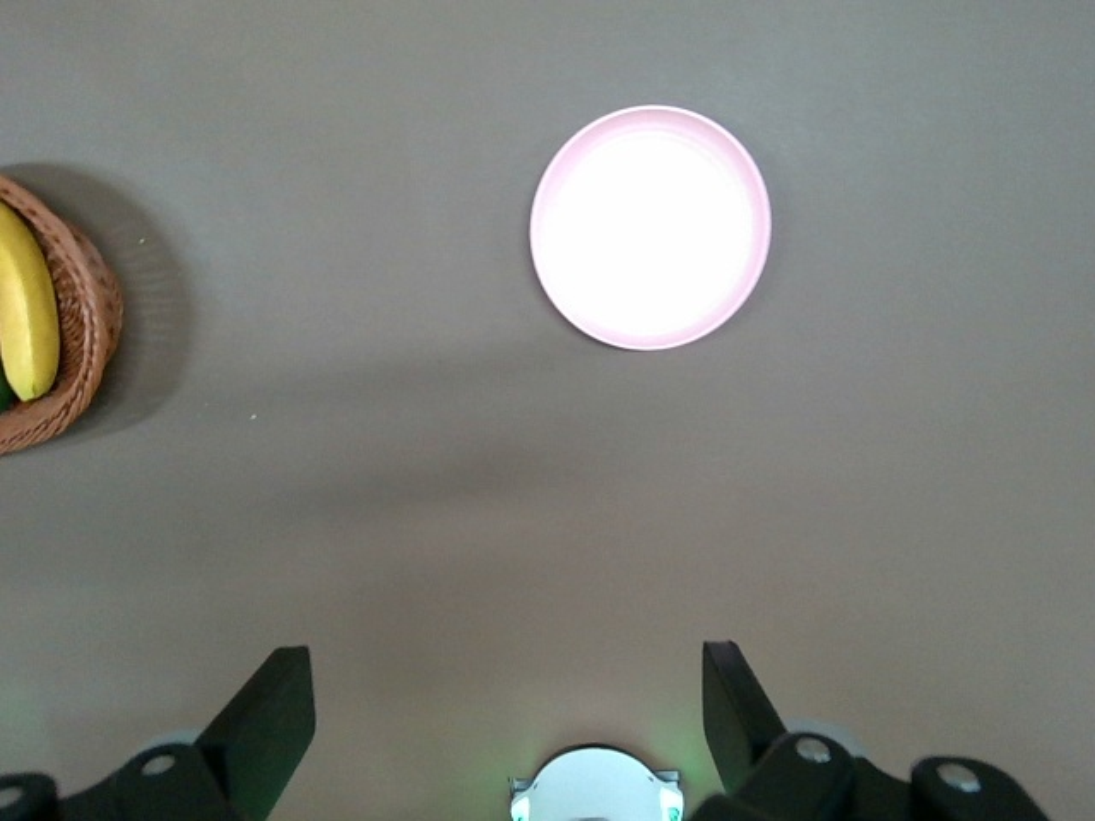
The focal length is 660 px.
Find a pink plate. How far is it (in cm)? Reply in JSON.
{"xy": [652, 212], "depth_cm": 55.5}
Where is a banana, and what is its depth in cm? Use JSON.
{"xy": [28, 300], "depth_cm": 55.7}
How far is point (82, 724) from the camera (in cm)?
73.9
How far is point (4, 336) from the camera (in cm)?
55.8
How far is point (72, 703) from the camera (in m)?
0.732
